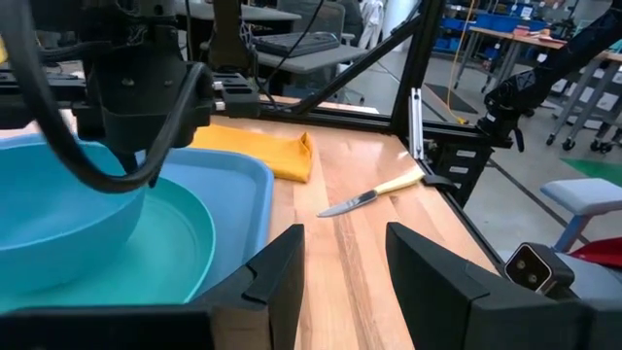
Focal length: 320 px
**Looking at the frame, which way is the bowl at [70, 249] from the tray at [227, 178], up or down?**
Down

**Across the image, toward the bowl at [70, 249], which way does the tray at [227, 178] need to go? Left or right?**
Left

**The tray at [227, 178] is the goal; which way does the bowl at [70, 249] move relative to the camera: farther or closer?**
Farther

